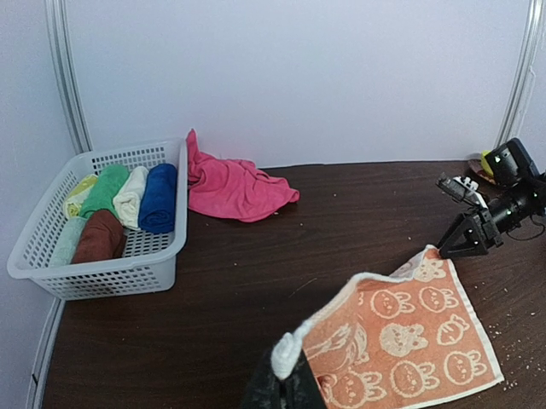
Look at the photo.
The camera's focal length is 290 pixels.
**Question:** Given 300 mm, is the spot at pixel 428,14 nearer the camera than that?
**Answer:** No

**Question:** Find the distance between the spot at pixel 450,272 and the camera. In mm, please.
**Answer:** 414 mm.

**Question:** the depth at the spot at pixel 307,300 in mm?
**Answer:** The spot at pixel 307,300 sits about 382 mm away.

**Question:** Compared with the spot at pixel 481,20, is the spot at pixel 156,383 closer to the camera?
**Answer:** Yes

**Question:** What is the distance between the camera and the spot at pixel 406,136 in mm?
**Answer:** Approximately 694 mm.

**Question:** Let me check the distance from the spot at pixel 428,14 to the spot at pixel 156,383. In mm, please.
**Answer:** Estimated: 854 mm.

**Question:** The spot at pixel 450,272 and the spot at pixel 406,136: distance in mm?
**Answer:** Roughly 414 mm in a straight line.

